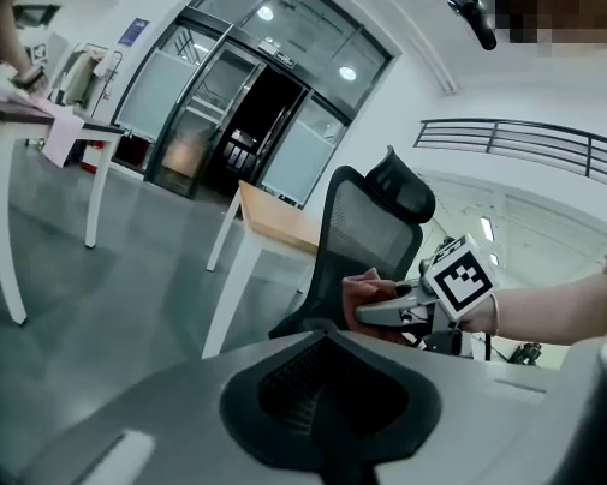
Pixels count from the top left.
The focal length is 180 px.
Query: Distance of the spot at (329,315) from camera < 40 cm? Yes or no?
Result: no
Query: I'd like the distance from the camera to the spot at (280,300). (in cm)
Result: roughly 152.1 cm
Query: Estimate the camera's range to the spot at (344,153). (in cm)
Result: roughly 287.2 cm
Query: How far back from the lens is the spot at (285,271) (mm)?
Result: roughly 2103 mm
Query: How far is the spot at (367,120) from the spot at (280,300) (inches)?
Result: roughly 127.1 in
